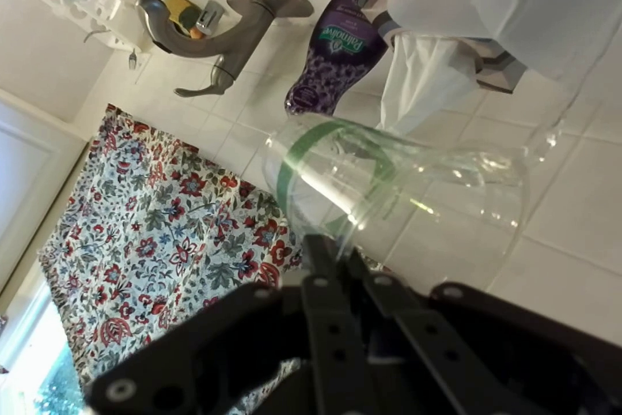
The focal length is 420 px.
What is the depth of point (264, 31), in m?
0.882
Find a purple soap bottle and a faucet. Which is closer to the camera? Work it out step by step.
Purple soap bottle: at (339, 58), depth ≈ 56.5 cm
Faucet: at (230, 40), depth ≈ 83.9 cm
Compare the depths: 56.5 < 83.9
Closer: purple soap bottle
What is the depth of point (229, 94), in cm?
100.6
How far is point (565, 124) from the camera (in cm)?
42.7
